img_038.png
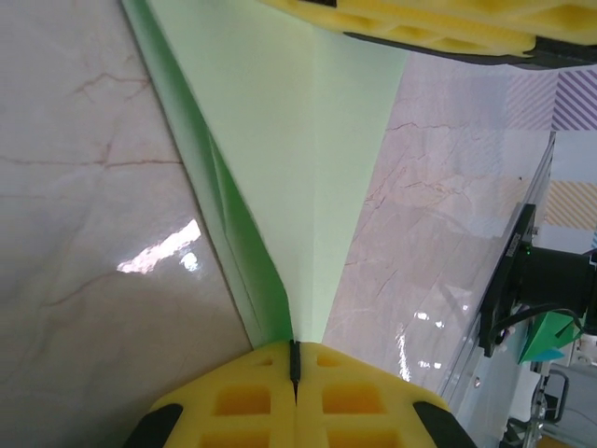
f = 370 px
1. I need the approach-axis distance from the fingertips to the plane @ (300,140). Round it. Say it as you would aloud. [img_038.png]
Two centimetres.
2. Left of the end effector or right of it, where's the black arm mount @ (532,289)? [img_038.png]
Right.
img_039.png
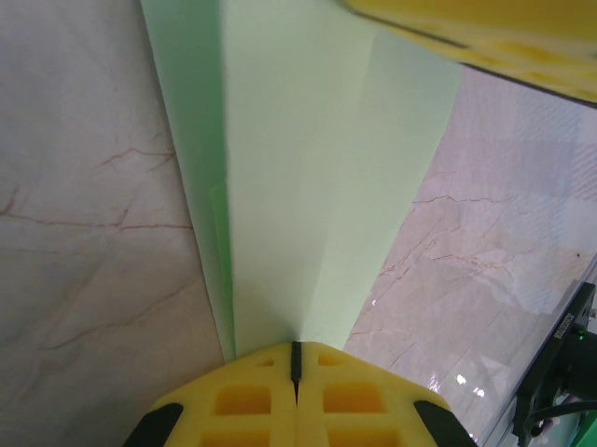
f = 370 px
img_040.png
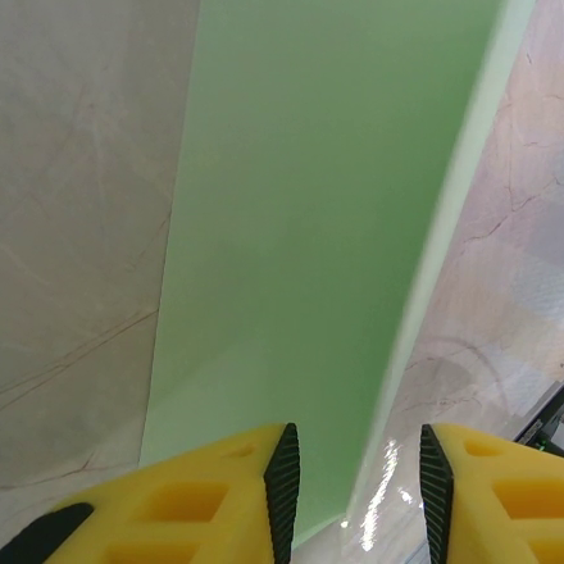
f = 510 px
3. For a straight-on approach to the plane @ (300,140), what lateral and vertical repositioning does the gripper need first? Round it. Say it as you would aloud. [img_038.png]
Right: zero centimetres, up: five centimetres.
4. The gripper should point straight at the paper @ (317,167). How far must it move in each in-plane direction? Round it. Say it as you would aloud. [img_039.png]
Right: one centimetre, up: five centimetres.
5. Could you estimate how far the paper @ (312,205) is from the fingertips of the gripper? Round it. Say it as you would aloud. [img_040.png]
Five centimetres.
